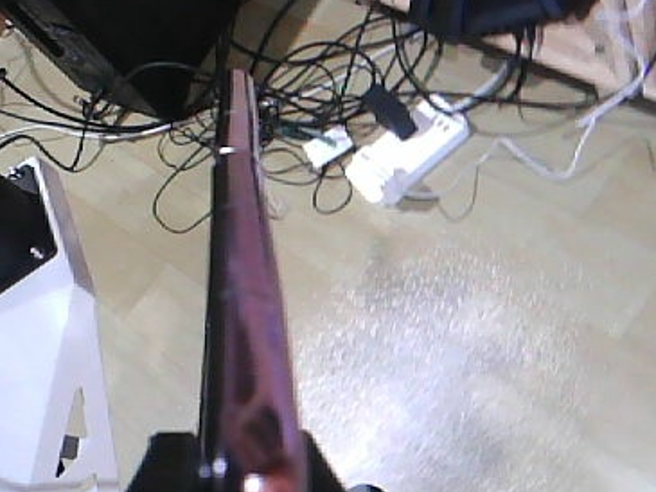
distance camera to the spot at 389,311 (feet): 4.2
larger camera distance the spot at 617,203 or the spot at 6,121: spot at 6,121
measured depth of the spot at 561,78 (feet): 4.6
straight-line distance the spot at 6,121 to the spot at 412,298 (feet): 3.2
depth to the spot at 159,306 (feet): 4.7
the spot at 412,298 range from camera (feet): 4.2
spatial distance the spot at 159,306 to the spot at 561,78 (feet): 2.3
